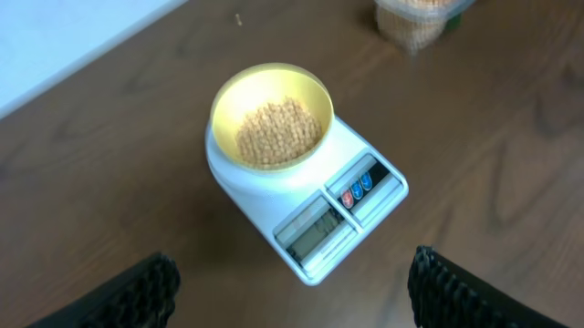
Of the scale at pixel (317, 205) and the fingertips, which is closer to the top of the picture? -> the scale at pixel (317, 205)
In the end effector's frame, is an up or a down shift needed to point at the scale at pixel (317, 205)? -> down
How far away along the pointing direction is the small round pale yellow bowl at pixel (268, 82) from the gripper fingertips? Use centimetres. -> 26.0
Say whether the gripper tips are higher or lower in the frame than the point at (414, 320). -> higher
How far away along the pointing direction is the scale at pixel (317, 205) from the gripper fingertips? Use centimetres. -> 18.9
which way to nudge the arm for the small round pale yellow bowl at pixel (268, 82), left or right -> left
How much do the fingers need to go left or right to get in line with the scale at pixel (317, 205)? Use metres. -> right 0.024
